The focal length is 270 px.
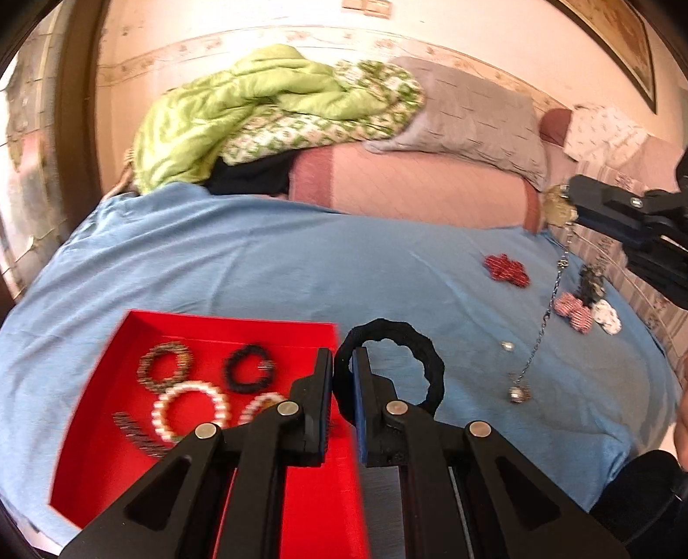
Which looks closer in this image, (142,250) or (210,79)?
(142,250)

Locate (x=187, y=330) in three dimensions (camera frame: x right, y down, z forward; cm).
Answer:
(-16.4, 5.3, 24.3)

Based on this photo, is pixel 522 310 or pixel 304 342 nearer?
pixel 304 342

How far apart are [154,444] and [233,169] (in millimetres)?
651

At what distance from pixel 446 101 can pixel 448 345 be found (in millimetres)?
692

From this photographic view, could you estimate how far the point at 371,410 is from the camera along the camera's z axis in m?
0.076

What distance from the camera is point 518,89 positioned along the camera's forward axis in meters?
0.711

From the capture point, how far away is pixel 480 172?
0.676m

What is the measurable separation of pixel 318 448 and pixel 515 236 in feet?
2.647

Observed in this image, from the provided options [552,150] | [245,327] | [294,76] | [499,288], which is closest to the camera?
[245,327]

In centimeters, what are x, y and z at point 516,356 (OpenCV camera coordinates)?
(22.6, 9.9, 28.8)

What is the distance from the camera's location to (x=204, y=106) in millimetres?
519

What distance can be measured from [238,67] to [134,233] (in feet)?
1.806

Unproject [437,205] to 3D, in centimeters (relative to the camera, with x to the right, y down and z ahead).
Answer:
(25.3, -20.3, 67.7)

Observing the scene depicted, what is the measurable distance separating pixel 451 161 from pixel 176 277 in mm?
715

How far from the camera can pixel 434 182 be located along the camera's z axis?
2.164 feet

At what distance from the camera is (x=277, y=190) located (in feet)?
2.225

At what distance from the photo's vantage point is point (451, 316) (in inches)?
13.71

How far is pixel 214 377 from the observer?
217mm

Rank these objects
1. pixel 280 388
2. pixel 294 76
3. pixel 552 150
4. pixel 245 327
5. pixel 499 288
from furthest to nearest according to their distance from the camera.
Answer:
pixel 552 150
pixel 294 76
pixel 499 288
pixel 245 327
pixel 280 388

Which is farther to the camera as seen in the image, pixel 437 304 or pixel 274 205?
pixel 274 205

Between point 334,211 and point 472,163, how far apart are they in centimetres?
43.8

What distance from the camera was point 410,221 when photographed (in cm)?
64.6
